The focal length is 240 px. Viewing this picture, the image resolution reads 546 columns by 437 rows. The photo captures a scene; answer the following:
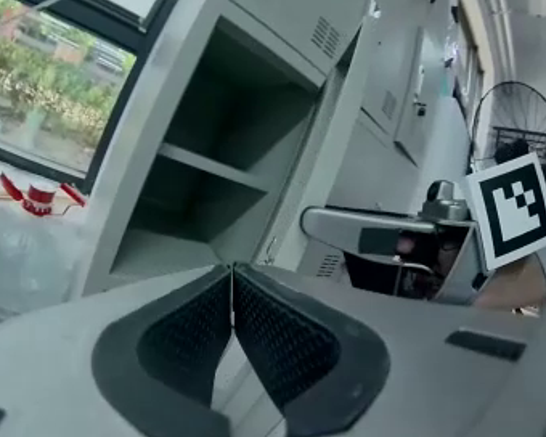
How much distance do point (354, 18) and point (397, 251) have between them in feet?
1.663

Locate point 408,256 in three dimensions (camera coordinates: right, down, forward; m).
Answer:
(0.095, 0.030, 0.172)

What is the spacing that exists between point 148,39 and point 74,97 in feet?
1.276

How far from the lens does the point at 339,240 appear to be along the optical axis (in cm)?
18.7

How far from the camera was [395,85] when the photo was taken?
22.80 inches

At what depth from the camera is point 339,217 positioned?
187mm

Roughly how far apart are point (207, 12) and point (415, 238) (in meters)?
0.351

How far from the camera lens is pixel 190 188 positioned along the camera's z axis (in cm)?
76.2

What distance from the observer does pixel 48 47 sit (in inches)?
20.08

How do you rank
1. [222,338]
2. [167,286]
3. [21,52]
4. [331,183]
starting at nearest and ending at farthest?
[167,286], [222,338], [331,183], [21,52]

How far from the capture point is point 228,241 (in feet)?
1.865

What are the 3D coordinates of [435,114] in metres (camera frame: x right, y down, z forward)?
(0.647, -0.352, 0.824)

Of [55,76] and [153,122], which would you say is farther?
[55,76]

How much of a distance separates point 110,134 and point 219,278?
0.969 m

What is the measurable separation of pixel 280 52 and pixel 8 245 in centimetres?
64.5

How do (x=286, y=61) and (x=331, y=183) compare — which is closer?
(x=331, y=183)

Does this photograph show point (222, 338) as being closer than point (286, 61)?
Yes

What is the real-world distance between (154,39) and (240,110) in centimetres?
52.2

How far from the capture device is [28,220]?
1.174 feet

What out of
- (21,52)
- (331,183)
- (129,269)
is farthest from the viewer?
(21,52)

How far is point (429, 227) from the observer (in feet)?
0.531

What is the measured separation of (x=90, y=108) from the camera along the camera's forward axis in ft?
2.366

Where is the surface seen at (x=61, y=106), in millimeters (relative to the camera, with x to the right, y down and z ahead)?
(-820, -390, 650)
